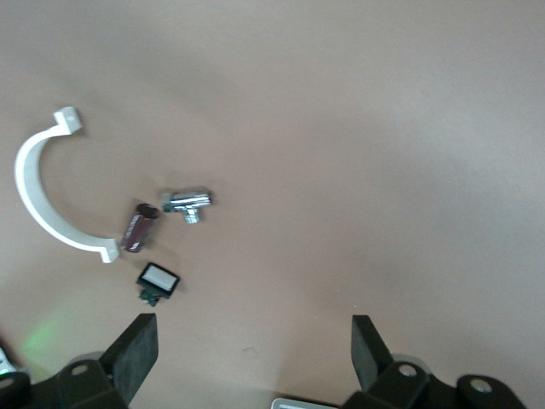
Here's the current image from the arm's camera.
With the gripper as reference, the white curved plastic clip seen at column 38, row 200 sits to the left.
The approach-axis offset between the TCP and the brown cylinder seen at column 140, row 227 is 24.3 cm.
The lateral correction needed for the brown cylinder seen at column 140, row 227 is to the left.
The off-center distance of the chrome fitting seen at column 189, row 204 from the gripper centerline is 9.2 cm left.
The depth of the small white-faced black switch seen at column 159, row 282 is 44.1 cm.
The left/right displacement of the small white-faced black switch seen at column 159, row 282 relative to the tool tip is 14.5 cm left.
Viewed through the wrist-mounted camera, the brown cylinder seen at column 140, row 227 is displaced vertically from the gripper's boresight by 1.8 cm up.
